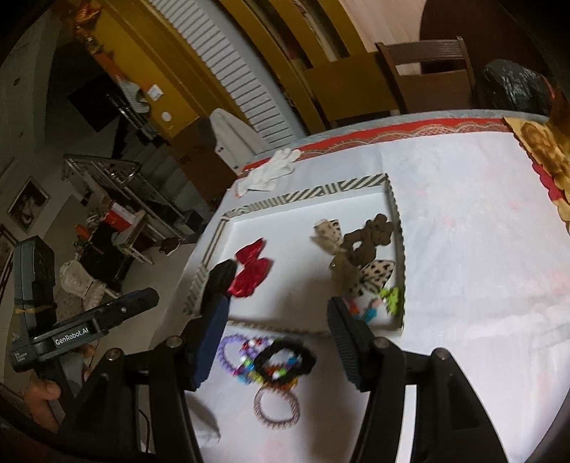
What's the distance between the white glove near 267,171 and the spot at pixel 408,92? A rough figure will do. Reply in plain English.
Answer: About 64 cm, straight-line.
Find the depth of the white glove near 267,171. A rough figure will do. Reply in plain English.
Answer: Maybe 53 cm.
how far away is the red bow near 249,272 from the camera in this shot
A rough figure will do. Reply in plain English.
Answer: The camera is 33 cm from the red bow near 249,272.
